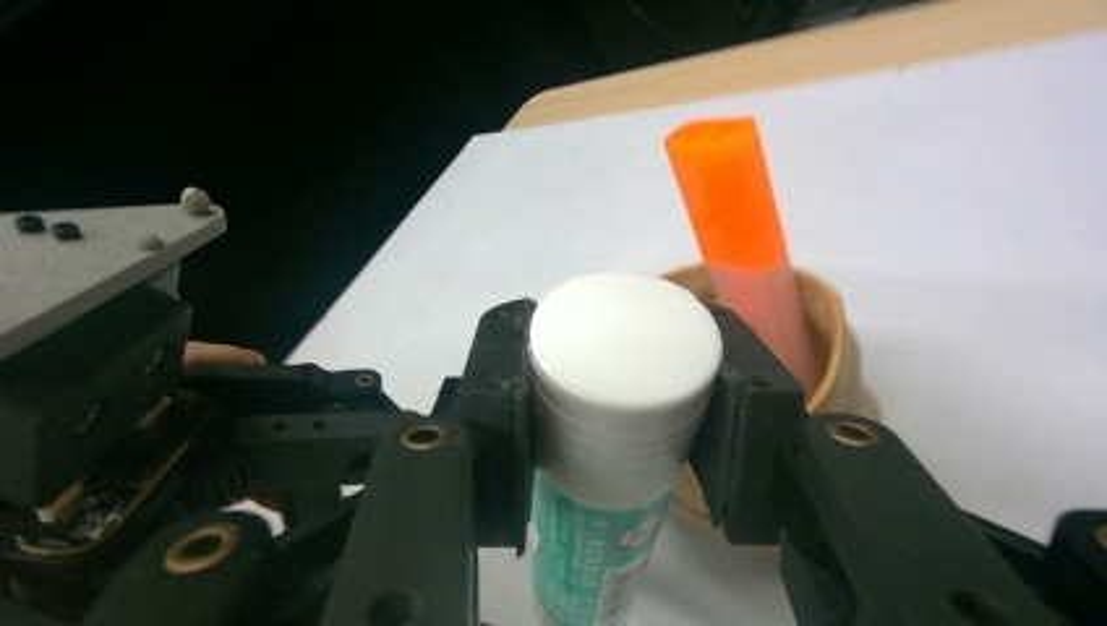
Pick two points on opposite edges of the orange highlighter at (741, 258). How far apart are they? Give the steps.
Actual size ≈ 2.1 cm
Opposite edges: (709, 267), (787, 247)
Apparent size = √((787 − 709)² + (267 − 247)²) = 81 px
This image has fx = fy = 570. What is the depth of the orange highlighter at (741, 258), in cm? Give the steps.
Depth = focal length × actual size ÷ apparent size = 570 × 2.1 ÷ 81 = 14.8 cm
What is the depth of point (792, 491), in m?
0.068
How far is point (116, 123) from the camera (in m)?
0.882
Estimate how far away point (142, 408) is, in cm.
13.0
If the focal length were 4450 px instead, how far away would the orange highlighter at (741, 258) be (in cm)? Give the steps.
Depth = focal length × actual size ÷ apparent size = 4450 × 2.1 ÷ 81 = 115.4 cm
